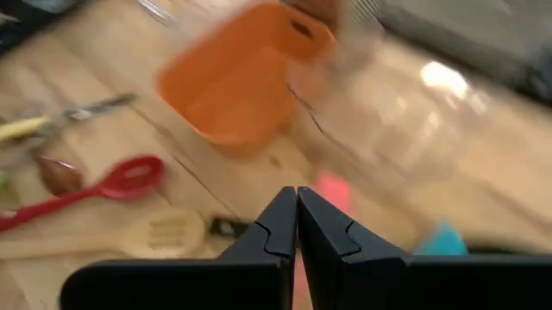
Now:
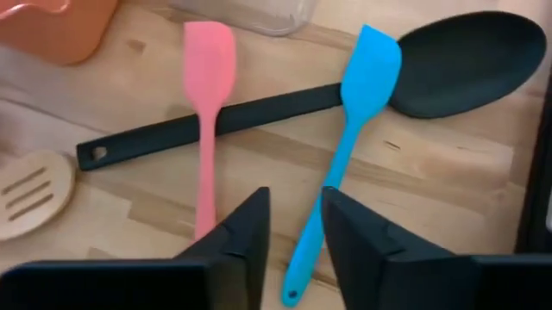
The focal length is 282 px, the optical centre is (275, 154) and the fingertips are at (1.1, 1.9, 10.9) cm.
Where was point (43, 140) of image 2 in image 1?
[191, 201]
